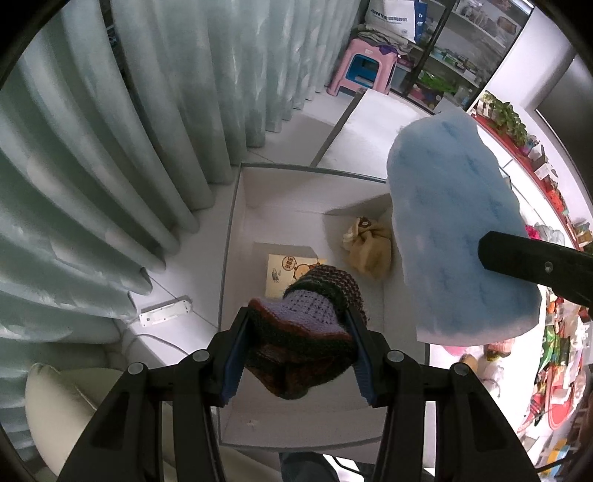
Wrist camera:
Query: What's the depth to the power strip near (165, 313), in millimeters?
Result: 727
Query: ok so the cloth near (452, 237) and the tan soft toy near (369, 245), which one is further away from the camera in this shot
Result: tan soft toy
Query: the depth at the white box near (237, 208), in millimeters?
Result: 226
Query: How far are the point at (402, 317) and the tan soft toy near (369, 245) from each other, in millimeters?
Result: 97
Query: Work out whether the point at (451, 337) or the small picture card near (287, 269) is the more distant one.
Result: small picture card near (287, 269)
Query: Let me know the depth of the point at (341, 167). Answer in millimeters.
Result: 362
Query: is the point at (336, 261) more distant from the lens than the point at (203, 294)
Yes or no?
Result: no
